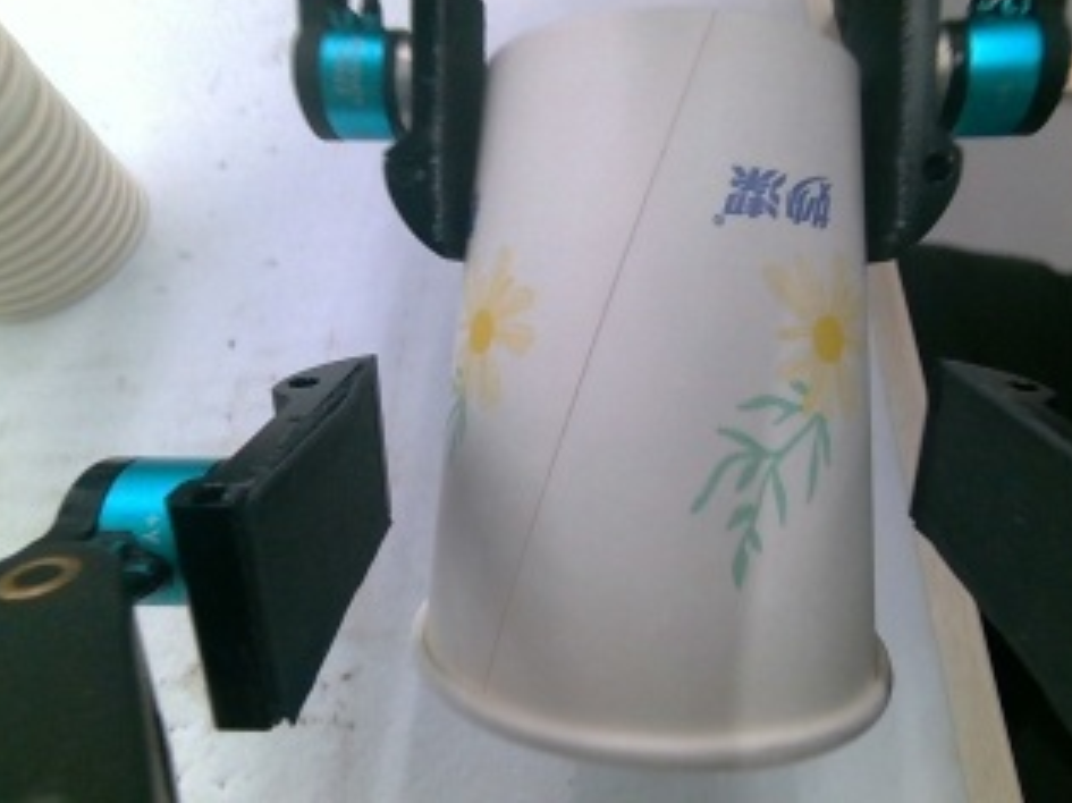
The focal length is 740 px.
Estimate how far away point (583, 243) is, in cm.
8.8
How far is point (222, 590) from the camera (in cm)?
6.9
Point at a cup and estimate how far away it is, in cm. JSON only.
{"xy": [648, 430], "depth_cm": 7.7}
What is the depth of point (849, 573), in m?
0.10
